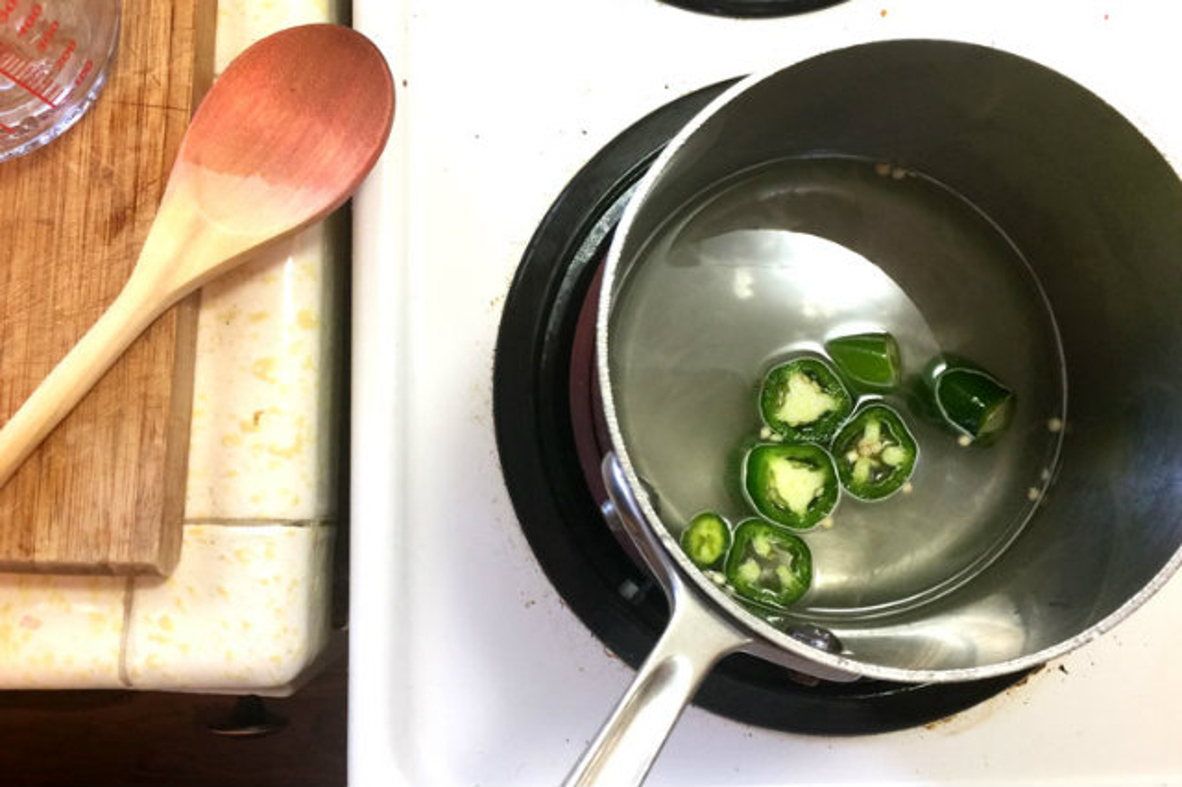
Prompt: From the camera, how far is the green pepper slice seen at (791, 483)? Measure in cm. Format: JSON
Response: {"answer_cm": 46.6}

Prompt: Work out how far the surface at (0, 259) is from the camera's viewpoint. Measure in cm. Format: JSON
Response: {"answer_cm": 43.2}

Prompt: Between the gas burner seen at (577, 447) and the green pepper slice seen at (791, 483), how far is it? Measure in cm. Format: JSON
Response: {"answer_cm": 6.7}

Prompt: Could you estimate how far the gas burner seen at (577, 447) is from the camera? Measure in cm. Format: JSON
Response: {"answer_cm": 46.3}

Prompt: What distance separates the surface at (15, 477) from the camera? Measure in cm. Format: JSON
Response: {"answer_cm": 42.4}

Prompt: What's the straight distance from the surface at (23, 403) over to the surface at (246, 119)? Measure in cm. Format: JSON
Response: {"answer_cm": 10.3}

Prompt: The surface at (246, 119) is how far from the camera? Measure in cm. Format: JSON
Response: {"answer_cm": 44.4}

